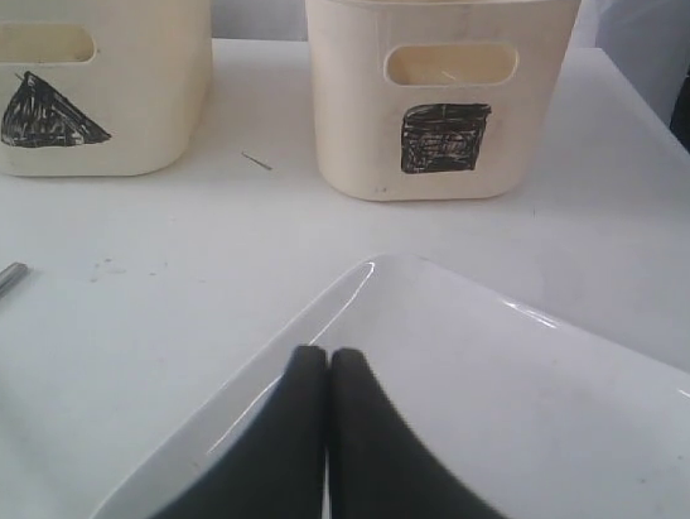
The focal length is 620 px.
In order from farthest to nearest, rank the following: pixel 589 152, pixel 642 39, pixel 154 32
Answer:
pixel 642 39, pixel 589 152, pixel 154 32

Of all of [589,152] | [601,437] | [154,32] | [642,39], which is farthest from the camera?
[642,39]

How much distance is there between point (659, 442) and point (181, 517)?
0.975 ft

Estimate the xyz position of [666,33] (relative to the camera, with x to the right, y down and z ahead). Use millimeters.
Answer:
(354, -249, 688)

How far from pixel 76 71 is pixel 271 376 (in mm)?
239

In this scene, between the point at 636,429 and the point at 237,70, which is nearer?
the point at 636,429

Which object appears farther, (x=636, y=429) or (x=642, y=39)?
(x=642, y=39)

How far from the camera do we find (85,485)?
0.28 meters

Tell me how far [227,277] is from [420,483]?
32.5 cm

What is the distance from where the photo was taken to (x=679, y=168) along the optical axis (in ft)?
1.64

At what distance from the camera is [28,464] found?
0.954ft

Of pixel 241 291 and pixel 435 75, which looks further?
pixel 435 75

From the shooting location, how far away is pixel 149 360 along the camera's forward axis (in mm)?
339

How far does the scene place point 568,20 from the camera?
35.5cm

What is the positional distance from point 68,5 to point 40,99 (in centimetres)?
7.6

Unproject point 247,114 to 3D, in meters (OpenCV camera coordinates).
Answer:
(-0.089, -0.133, 0.562)

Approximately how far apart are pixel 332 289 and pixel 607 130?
31.7cm

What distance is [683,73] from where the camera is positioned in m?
0.71

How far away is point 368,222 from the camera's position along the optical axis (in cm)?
43.7

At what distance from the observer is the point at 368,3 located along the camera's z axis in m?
0.34

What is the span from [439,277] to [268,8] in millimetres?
484

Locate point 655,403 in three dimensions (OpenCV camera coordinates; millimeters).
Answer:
(156, 72, 325)

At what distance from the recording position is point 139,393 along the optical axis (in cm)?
32.2
